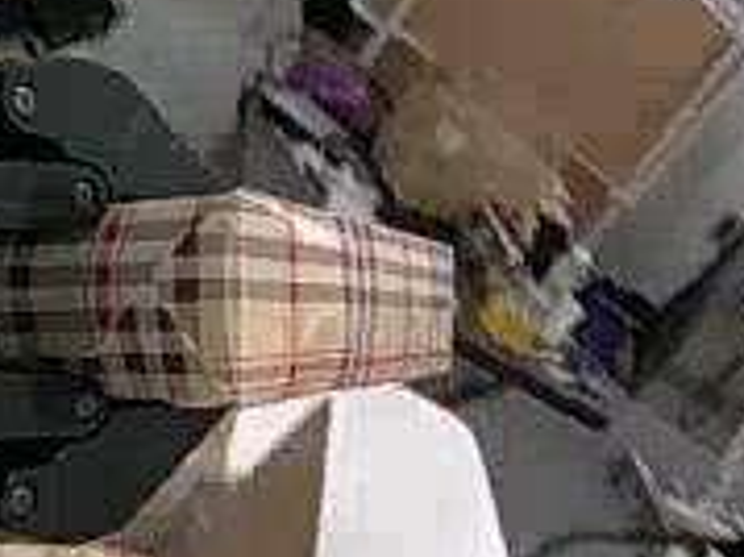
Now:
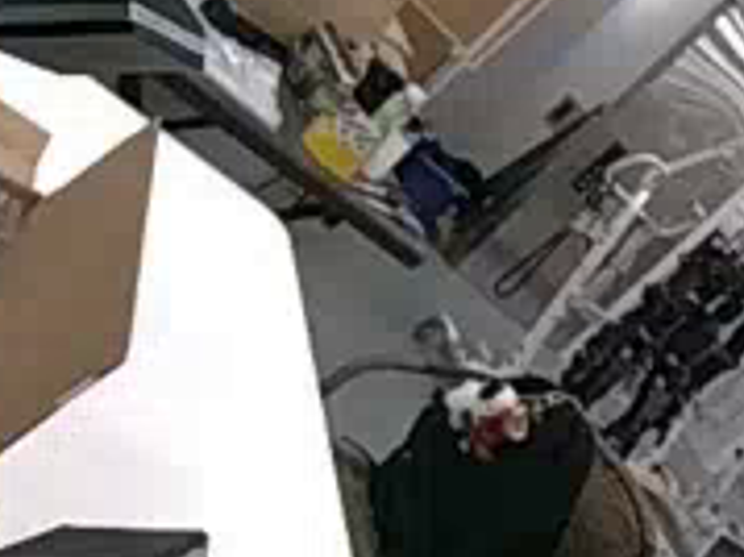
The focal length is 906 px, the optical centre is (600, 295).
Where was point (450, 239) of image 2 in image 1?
[630, 370]
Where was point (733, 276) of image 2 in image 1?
out of view
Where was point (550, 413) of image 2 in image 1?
out of view
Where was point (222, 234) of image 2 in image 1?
[410, 456]
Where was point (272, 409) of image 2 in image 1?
out of view
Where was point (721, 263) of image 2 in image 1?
out of view
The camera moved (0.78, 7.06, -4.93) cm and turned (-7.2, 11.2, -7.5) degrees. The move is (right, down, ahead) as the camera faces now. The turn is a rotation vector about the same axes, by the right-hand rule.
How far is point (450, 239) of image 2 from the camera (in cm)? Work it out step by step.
In image 1: (630, 370)
Lens distortion: small
Corrected for the turn = (630, 370) rotated by (7.2, -11.2, 7.5) degrees = (449, 248)
Parallax in y = 248 − 239 = 9 px, too small to triangulate
Depth by eye ≈ 514.7 cm
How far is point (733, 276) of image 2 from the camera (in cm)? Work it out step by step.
In image 1: out of view, so can't triangulate
Depth by eye ≈ 321.5 cm
